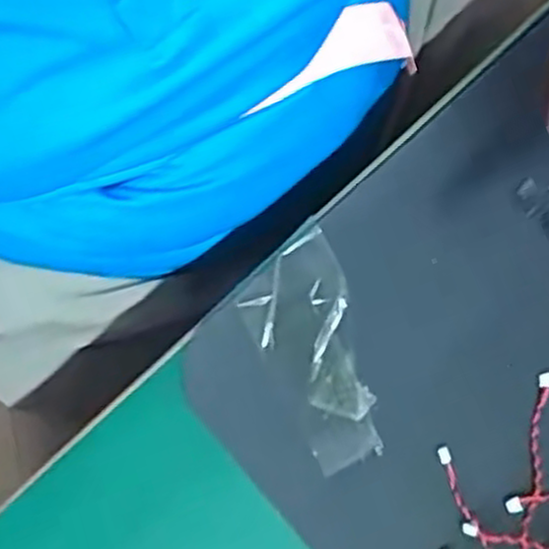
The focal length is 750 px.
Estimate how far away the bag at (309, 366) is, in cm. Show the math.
Edges: (276, 256), (380, 455)
Actual span ≈ 9.0 cm
Span in pixels = √((380 - 276)² + (455 - 256)²) = 225 px
Distance = focal length · actual span / span in pixels = 750 · 9.0 / 225 = 30.0 cm
